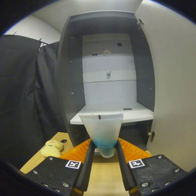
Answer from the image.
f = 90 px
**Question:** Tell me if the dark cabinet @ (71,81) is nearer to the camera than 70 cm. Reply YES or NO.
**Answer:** YES

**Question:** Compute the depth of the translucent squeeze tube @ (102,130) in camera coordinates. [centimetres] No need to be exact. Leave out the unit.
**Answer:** 10

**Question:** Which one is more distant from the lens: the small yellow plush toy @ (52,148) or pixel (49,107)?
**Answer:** pixel (49,107)

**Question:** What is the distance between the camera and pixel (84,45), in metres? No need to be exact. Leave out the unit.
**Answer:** 0.54

